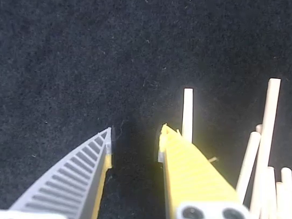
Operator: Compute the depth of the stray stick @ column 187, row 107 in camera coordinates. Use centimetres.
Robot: Depth: 14 centimetres.
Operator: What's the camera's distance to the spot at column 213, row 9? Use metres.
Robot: It's roughly 0.14 metres from the lens.
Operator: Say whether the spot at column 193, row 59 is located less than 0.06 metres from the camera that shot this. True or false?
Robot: false
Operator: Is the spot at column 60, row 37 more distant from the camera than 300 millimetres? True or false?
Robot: false
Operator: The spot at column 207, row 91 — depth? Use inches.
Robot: Approximately 6 inches.
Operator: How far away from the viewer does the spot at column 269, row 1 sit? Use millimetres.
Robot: About 142 millimetres from the camera.
